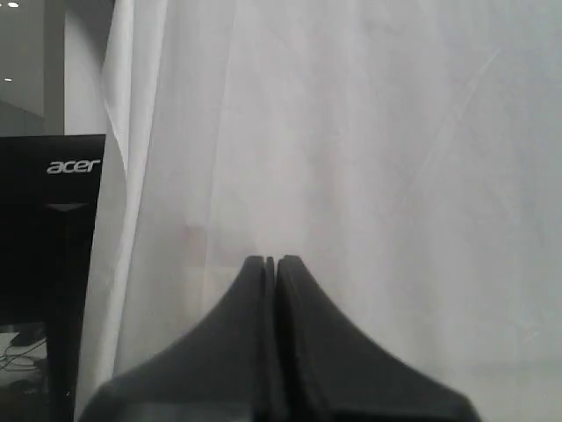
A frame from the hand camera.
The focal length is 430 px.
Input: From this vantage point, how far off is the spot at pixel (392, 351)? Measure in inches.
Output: Looks like 28.1 inches.
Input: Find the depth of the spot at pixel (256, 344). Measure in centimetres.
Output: Roughly 7.2 centimetres from the viewpoint.
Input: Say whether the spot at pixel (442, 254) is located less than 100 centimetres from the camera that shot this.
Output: Yes
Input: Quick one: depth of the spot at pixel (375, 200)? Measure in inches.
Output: It's about 28.5 inches away.
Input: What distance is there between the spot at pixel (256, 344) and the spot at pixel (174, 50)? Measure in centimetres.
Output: About 66.3 centimetres.
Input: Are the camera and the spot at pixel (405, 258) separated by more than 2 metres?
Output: No
